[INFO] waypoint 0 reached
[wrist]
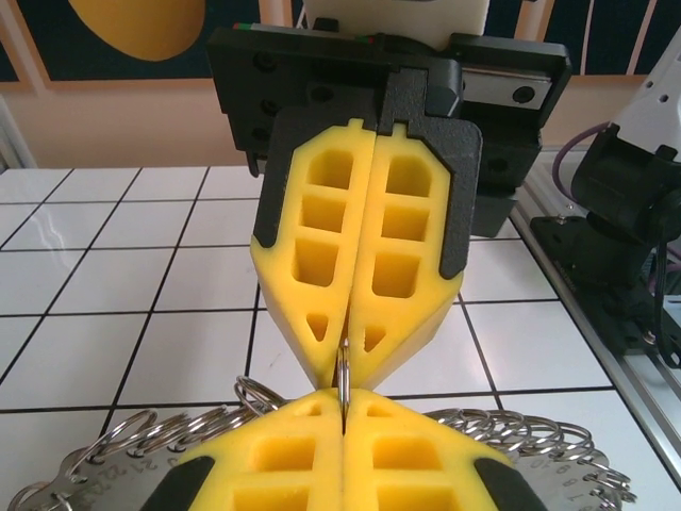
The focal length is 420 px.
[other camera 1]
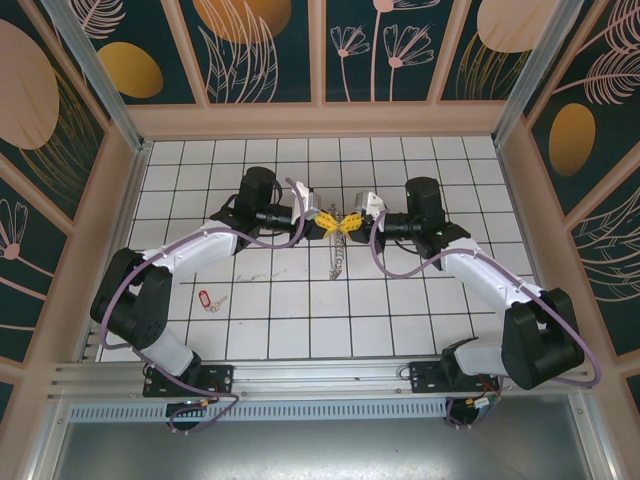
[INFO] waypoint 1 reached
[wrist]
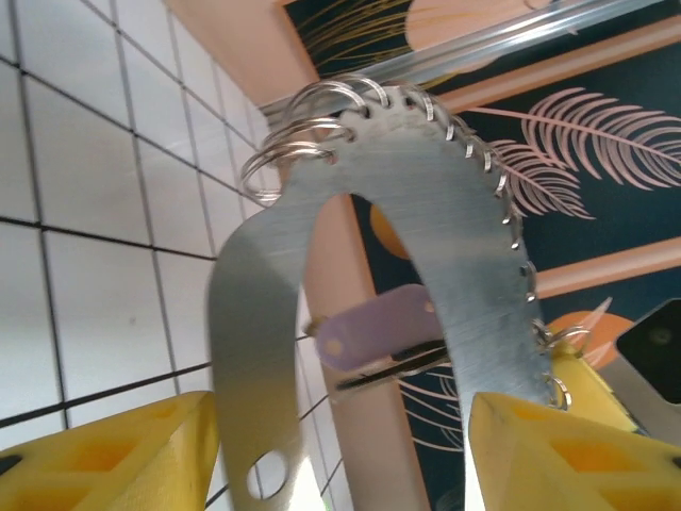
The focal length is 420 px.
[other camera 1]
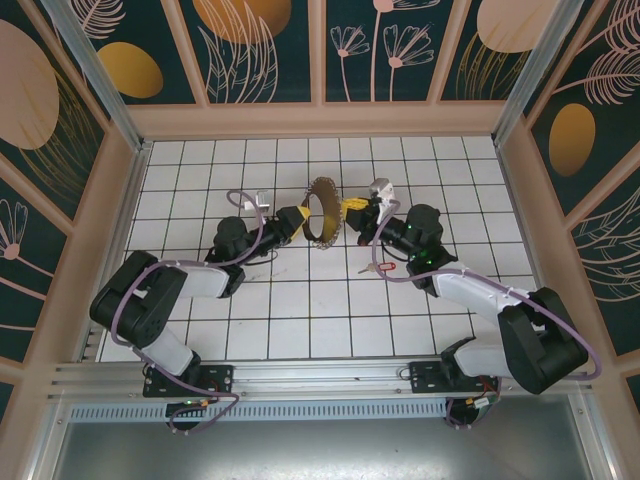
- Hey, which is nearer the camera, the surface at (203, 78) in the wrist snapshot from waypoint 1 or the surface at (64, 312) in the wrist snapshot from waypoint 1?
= surface at (64, 312) in the wrist snapshot from waypoint 1
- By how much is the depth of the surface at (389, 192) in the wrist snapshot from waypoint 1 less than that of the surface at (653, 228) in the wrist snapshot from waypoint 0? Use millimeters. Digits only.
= 232
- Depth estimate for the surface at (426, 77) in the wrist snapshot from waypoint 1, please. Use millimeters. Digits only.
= 774
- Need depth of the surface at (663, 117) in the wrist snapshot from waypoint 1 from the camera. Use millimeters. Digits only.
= 679
